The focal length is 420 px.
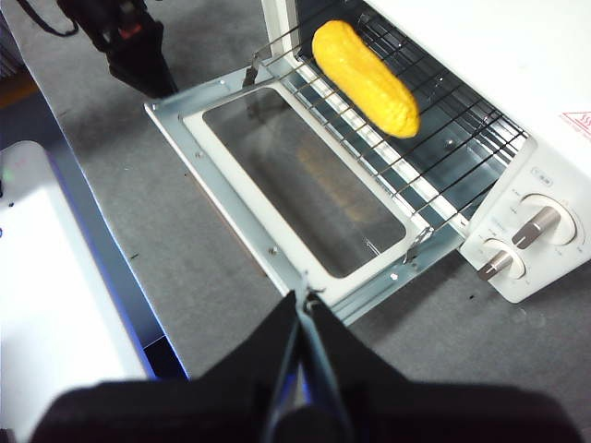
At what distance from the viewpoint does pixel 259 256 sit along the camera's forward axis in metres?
0.32

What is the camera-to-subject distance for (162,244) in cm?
42.5

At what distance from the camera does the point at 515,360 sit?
14.32 inches

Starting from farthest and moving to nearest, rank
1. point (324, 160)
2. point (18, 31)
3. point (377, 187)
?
1. point (18, 31)
2. point (324, 160)
3. point (377, 187)

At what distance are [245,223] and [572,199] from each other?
222mm

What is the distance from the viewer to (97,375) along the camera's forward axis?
383 mm

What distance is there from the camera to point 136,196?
1.475 feet

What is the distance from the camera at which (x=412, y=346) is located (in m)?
0.37

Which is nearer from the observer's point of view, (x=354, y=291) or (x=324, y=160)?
(x=354, y=291)

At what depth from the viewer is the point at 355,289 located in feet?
1.11

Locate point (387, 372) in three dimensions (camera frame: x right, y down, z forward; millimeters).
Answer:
(17, 30, 83)

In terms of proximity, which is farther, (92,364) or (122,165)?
(122,165)

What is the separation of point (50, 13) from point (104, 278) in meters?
0.40

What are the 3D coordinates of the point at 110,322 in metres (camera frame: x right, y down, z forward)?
(-0.185, 0.098, 0.402)

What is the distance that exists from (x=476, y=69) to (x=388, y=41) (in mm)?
269

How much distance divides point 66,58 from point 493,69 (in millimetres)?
521

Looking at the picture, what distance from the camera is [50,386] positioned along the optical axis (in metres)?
0.38

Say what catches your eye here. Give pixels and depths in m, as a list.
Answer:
- open door (231, 198): 0.346 m
- corn (365, 77): 0.352 m
